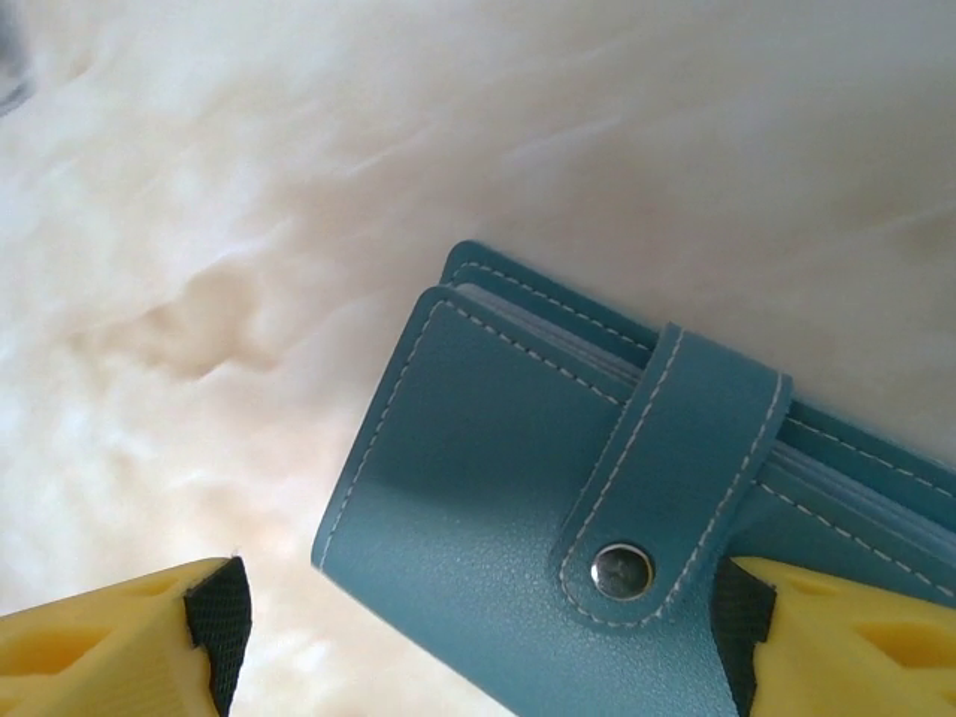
Operator: Should a person facing the camera turn left to look at the stitched strap seen at x=672, y=463?
Robot: Yes.
Operator: To retreat from the stitched strap seen at x=672, y=463, should a gripper at the image's centre head left or right in the picture?
Robot: Left.
